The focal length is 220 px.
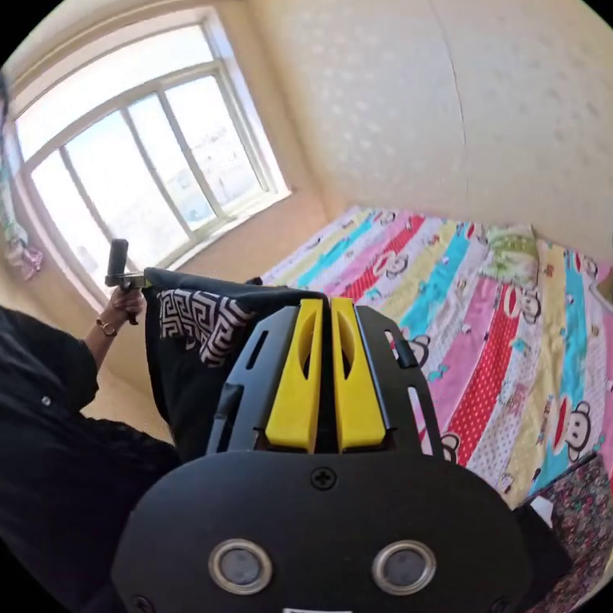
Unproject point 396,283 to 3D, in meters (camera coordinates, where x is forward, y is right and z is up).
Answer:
(0.951, 0.400, 0.104)

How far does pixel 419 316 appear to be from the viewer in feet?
2.586

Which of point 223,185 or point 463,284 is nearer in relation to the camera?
point 463,284

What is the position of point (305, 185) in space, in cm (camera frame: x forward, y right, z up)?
(175.0, -1.7, 102.4)

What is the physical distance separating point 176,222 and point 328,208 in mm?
1300

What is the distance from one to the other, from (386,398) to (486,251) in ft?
3.917

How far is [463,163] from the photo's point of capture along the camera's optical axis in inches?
33.46

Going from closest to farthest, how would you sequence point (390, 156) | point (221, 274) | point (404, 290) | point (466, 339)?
point (466, 339) < point (404, 290) < point (390, 156) < point (221, 274)

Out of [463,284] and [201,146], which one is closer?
[463,284]

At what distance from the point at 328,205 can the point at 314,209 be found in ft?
0.501

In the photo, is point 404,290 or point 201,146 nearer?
point 404,290

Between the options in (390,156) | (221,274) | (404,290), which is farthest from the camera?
(221,274)

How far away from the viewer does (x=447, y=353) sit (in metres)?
0.642

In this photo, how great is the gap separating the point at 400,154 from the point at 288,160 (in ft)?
2.957

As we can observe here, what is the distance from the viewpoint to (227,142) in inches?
57.55

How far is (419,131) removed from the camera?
90.4 centimetres

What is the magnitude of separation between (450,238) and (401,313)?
0.594 m

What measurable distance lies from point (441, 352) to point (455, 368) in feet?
0.253

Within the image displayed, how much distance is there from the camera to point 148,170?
1183mm

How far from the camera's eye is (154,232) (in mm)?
1390

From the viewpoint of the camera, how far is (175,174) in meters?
1.319

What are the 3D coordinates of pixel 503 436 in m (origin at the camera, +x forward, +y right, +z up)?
(0.394, 0.527, -0.357)

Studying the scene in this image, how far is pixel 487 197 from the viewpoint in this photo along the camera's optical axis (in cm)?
86.8
